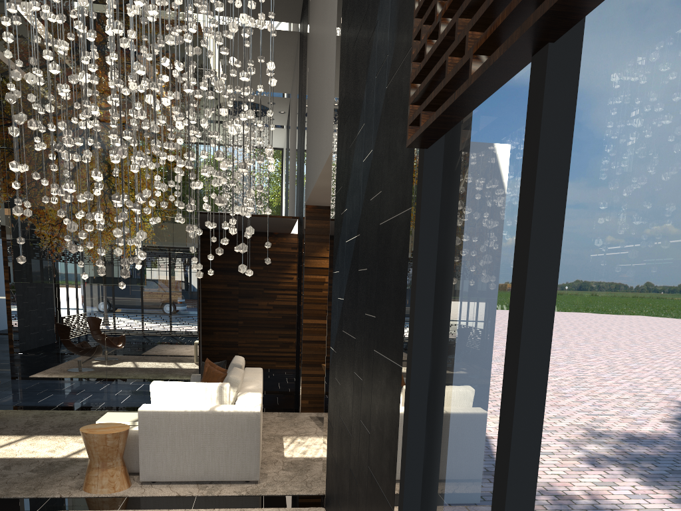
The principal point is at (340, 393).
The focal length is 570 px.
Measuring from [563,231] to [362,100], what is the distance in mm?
2451

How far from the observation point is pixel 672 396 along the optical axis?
27.4 inches

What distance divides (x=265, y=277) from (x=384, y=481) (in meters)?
9.99

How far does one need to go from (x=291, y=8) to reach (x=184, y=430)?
6830mm

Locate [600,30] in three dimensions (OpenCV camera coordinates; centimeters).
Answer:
(39, -54, 86)

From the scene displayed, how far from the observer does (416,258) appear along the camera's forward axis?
1.67 m

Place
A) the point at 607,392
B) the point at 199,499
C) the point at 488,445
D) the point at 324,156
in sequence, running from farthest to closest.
the point at 324,156
the point at 199,499
the point at 488,445
the point at 607,392

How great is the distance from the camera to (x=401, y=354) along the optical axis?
6.89 feet

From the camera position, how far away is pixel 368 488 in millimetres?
2714

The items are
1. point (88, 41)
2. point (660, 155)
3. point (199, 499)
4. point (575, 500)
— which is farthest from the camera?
point (88, 41)

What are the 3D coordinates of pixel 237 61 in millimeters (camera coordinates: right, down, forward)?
(-562, -1802, 3116)

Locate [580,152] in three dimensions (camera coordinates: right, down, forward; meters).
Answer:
(0.38, -0.38, 0.91)

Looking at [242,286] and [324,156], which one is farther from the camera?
[242,286]

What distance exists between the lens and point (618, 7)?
2.67ft

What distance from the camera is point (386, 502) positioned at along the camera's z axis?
233 cm

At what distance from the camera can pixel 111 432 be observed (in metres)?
4.70

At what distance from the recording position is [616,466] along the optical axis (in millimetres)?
803

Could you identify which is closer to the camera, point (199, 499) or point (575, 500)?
point (575, 500)

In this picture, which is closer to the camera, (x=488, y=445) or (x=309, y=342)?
(x=488, y=445)

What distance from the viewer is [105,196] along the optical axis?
761 cm

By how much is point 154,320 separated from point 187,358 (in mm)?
770

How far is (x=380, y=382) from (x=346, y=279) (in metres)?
1.26

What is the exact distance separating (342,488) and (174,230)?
555cm
